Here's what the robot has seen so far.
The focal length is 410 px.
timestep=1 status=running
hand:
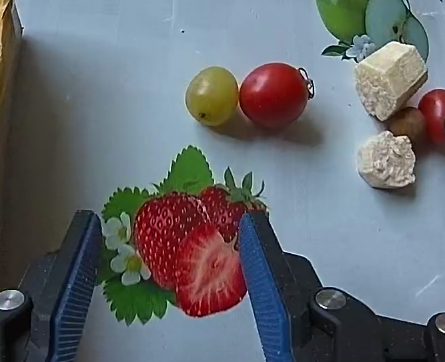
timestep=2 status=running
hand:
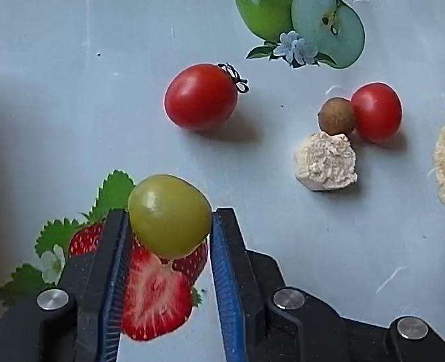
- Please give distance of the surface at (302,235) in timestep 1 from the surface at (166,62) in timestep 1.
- Looks like 10.5 cm.
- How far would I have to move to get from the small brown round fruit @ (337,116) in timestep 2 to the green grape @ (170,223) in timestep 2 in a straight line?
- Just about 12.2 cm.
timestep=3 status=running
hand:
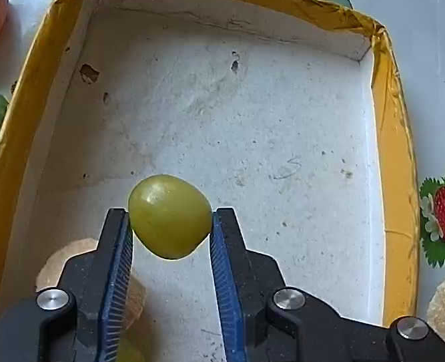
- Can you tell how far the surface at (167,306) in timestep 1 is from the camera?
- Its depth is about 16.9 cm.
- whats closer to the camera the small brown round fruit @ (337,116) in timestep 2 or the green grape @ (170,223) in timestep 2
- The green grape is the nearer one.
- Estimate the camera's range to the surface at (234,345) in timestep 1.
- Estimated at 17.2 cm.
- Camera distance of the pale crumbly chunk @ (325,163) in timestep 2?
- Roughly 19.8 cm.
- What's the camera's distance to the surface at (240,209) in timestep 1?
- It's roughly 18.8 cm from the lens.
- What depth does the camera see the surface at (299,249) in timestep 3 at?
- 21.4 cm.
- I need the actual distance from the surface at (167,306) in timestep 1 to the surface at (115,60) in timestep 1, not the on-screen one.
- ~11.5 cm
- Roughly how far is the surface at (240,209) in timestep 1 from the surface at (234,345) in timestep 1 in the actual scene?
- Approximately 6.2 cm.
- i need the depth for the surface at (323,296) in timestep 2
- 19.2 cm, roughly.
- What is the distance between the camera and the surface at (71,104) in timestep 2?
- Depth: 18.0 cm.
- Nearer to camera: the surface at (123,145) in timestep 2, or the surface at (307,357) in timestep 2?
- Looks like the surface at (307,357) in timestep 2.
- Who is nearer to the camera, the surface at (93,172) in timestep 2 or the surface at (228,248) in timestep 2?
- The closer one is the surface at (228,248) in timestep 2.
